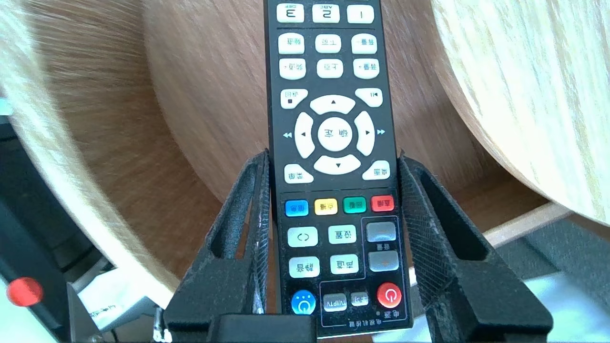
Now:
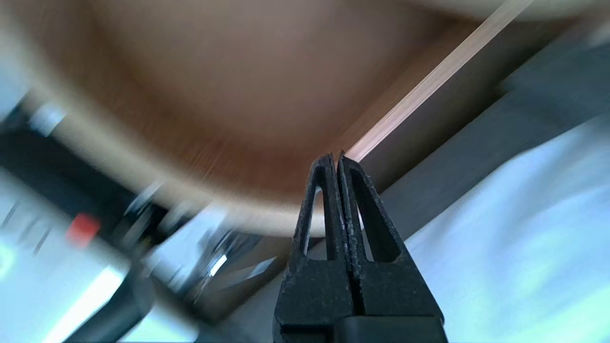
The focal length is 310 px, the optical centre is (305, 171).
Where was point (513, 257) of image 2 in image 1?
out of view
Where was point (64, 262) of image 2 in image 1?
out of view
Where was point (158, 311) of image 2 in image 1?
out of view
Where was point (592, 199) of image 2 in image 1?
out of view
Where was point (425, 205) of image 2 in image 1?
hidden
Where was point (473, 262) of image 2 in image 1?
out of view
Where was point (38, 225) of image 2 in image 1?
out of view
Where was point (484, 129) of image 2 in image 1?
hidden
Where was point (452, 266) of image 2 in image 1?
out of view
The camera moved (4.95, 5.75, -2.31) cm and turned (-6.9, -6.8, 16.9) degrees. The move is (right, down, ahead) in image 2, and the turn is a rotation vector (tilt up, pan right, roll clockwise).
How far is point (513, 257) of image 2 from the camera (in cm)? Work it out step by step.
In image 1: out of view, so can't triangulate
Depth by eye ~ 40.9 cm
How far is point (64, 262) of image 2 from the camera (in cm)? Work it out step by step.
In image 1: out of view, so can't triangulate
Depth by eye ~ 24.2 cm
